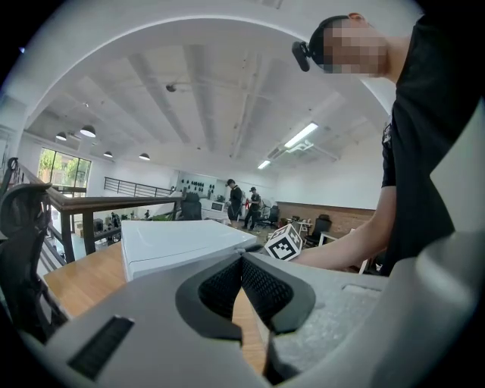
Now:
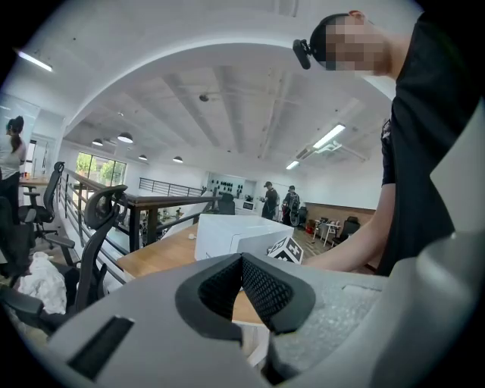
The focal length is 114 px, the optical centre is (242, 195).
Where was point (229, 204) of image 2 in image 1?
[196, 205]
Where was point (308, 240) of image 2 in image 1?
hidden
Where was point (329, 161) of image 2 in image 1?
[300, 160]
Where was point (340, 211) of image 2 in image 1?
[311, 209]
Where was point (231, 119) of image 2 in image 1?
[201, 114]
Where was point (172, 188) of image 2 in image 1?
[138, 188]
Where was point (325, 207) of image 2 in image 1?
[296, 205]
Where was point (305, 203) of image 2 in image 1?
[277, 202]
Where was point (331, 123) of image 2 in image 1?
[304, 122]
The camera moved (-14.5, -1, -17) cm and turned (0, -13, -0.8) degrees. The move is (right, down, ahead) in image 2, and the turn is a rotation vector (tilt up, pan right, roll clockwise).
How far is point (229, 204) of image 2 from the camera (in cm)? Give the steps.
In image 1: (196, 205)
Lens distortion: small
Without the rotation = (196, 205) rotated by (0, 13, 0.8) degrees = (224, 204)
Parallax in x = 224 − 229 = -5 px, too small to triangulate
Depth ≈ 236.5 cm
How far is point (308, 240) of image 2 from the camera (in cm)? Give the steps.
In image 1: hidden, so can't triangulate
Depth ≈ 357.4 cm
